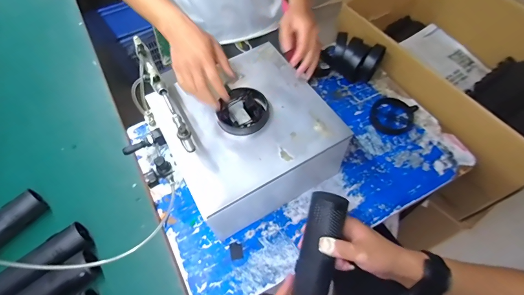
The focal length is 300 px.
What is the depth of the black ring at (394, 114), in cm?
73.8
